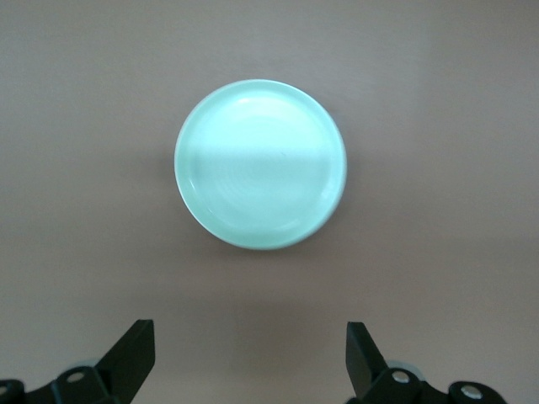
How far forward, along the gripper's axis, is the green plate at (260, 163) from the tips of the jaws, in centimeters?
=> 21.7cm.
